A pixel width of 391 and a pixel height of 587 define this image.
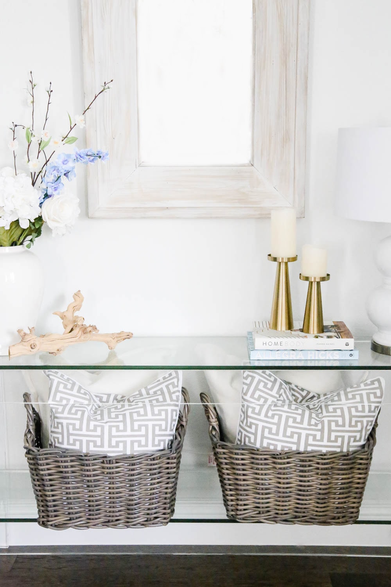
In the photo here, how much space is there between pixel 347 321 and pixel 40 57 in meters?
1.18

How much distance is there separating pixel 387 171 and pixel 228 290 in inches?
23.1

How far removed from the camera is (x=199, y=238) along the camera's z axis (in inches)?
62.7

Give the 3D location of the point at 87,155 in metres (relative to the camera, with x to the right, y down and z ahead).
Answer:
(-0.28, -0.36, 1.38)

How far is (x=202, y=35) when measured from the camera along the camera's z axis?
1.47 m

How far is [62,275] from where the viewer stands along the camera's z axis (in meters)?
1.63

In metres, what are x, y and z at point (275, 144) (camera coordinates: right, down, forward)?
(0.23, -0.42, 1.50)

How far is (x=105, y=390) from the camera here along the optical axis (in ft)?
4.91

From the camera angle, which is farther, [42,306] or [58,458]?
[42,306]

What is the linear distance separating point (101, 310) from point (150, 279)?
0.59 feet

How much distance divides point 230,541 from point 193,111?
1.36 m

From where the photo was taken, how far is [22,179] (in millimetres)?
1312

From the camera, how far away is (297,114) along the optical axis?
1484 mm

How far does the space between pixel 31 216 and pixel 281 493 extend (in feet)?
3.16

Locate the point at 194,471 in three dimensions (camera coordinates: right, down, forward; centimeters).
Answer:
(0, 54, 162)

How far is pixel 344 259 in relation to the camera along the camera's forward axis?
63.0 inches

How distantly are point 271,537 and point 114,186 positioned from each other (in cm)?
123

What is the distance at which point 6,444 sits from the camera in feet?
5.59

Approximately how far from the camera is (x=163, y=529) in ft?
5.75

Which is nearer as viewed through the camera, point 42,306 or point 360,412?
point 360,412
